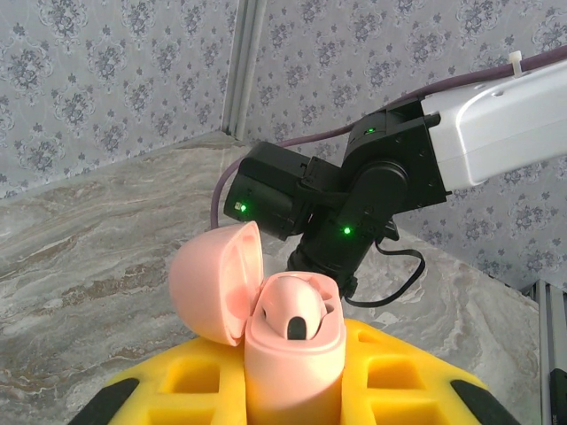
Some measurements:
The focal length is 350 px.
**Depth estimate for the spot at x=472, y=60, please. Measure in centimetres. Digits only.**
54.6

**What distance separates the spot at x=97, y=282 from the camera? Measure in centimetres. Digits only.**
40.7

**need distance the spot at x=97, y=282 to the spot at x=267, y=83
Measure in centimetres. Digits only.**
55.1

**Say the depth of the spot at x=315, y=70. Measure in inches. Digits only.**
27.4

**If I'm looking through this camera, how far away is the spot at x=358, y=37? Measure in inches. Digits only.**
24.7

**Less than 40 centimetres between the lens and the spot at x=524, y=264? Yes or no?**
no

